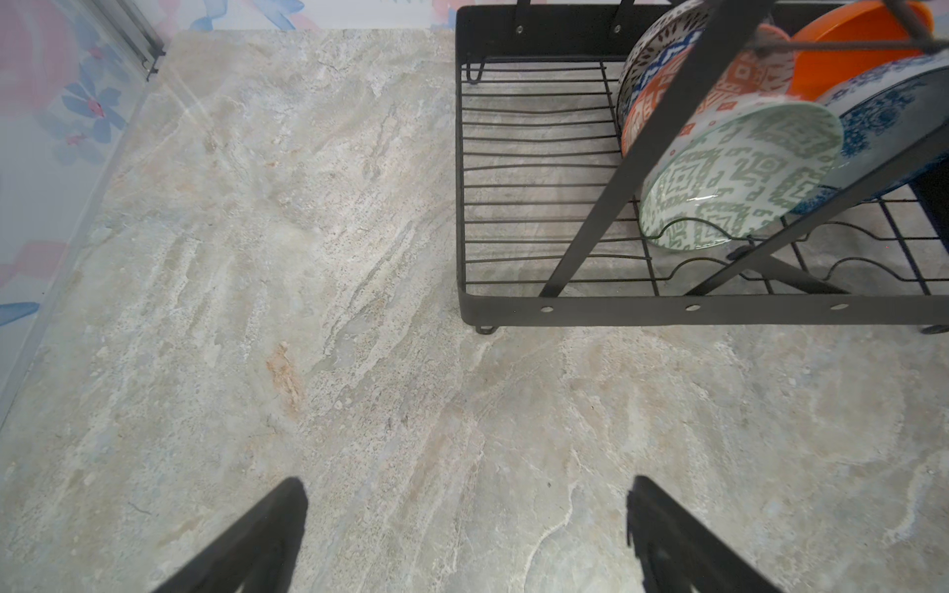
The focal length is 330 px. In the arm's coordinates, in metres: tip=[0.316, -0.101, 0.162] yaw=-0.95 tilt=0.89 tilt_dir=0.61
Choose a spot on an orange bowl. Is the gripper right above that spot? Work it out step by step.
Orange bowl: pixel (861, 21)
Going straight down, the gripper lands at: (465, 472)
Error right in the picture ~ 0.308 m
Error up in the picture ~ 0.301 m
Picture right, in the arm's axes = (cos(yaw), sin(yaw)) = (cos(-0.95), sin(-0.95)) = (0.582, -0.813)
Picture up, in the arm's axes = (-sin(yaw), cos(yaw)) = (0.813, 0.582)
Move = error right * picture right + error up * picture up = 0.308 * (0.582, -0.813) + 0.301 * (0.813, 0.582) = (0.424, -0.075) m
Target = tip + move = (0.316, -0.101) + (0.424, -0.075) = (0.740, -0.176) m
Distance to move = sqrt(0.424**2 + (-0.075)**2) = 0.431 m
Lined up (within 0.02 m)? 0.431 >= 0.02, so no
